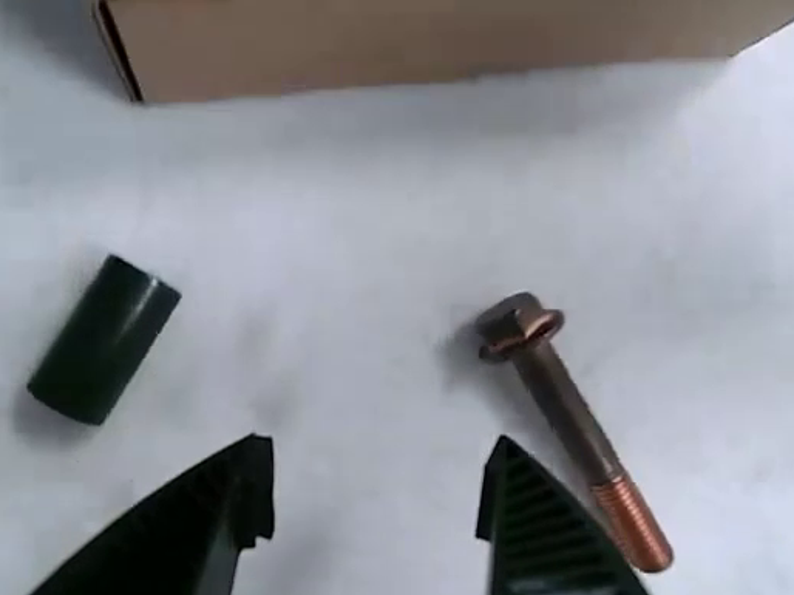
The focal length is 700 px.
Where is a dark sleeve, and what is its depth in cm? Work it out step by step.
Location: (102, 340)
Opposite edges: (59, 412), (147, 272)
Size in the image = √((147 - 59)² + (412 - 272)²) = 165 px
Real size ≈ 3.5 cm
Depth = focal length × real size / size in the image = 700 × 3.5 / 165 = 14.8 cm
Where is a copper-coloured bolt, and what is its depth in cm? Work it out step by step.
Location: (573, 427)
Opposite edges: (498, 303), (667, 538)
Size in the image = √((667 - 498)² + (538 - 303)²) = 289 px
Real size ≈ 7.1 cm
Depth = focal length × real size / size in the image = 700 × 7.1 / 289 = 17.2 cm
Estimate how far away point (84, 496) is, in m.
0.16
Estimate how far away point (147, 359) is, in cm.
16.6
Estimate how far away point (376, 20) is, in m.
0.14
